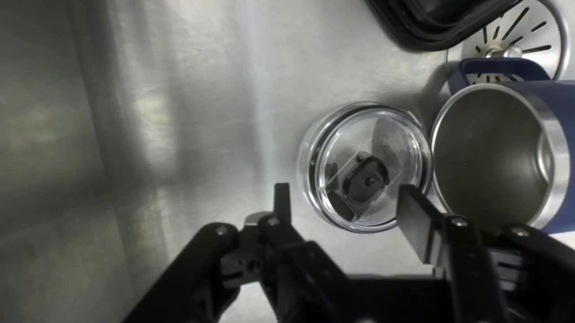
The slotted metal drain strainer located at (535,34) has a depth from the camera of 238 mm.
Seen from the camera, the point at (68,122) lies at a depth of 178 mm.
In camera coordinates, the point at (166,68) has a depth of 185 mm.
Measured from the camera, the point at (97,197) sits behind the point at (282,247) by 89 mm.
Measured from the camera, the point at (312,62) is 201 mm away.
The camera is separated from the point at (505,253) by 114 mm.
From where the picture was taken, the point at (349,186) is about 199 mm away.
The distance of the slotted metal drain strainer located at (535,34) from the point at (312,62) is about 171 mm.
